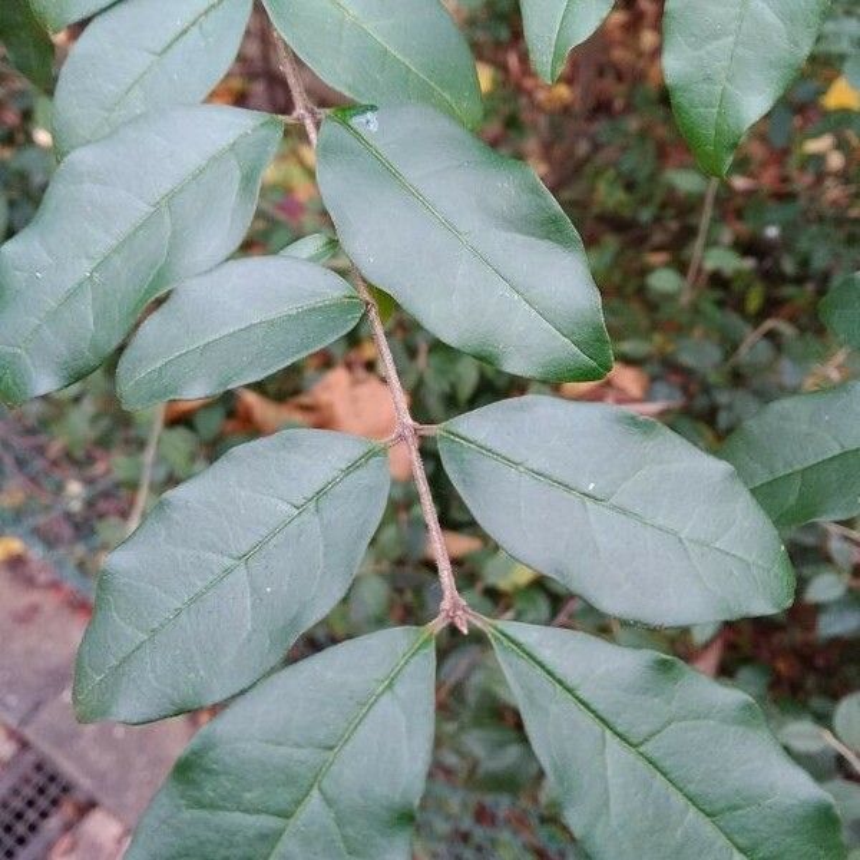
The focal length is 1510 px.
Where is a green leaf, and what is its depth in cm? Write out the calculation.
Position in the image: (617, 509)
Edges: (442, 426), (791, 592)
Size in pixels = sqrt((791 - 442)**2 + (592 - 426)**2) = 386 px
Actual size ~ 5.6 cm
Depth = focal length * actual size / size in pixels = 1510 * 5.6 / 386 = 21.9 cm
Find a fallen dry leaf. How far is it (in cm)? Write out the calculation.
Position in the image: (328, 412)
Edges: (237, 402), (394, 417)
Size in pixels = sqrt((394 - 237)**2 + (417 - 402)**2) = 158 px
Actual size ~ 5.6 cm
Depth = focal length * actual size / size in pixels = 1510 * 5.6 / 158 = 53.5 cm
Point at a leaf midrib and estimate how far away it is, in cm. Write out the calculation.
Position in the image: (591, 499)
Edges: (439, 433), (768, 571)
Size in pixels = sqrt((768 - 439)**2 + (571 - 433)**2) = 357 px
Actual size ~ 5.2 cm
Depth = focal length * actual size / size in pixels = 1510 * 5.2 / 357 = 22.0 cm
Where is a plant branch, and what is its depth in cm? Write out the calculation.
Position in the image: (394, 380)
Edges: (278, 36), (467, 629)
Size in pixels = sqrt((467 - 278)**2 + (629 - 36)**2) = 622 px
Actual size ~ 9.7 cm
Depth = focal length * actual size / size in pixels = 1510 * 9.7 / 622 = 23.5 cm
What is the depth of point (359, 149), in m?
0.233
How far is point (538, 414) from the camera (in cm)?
22.5
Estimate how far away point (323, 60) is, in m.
0.241
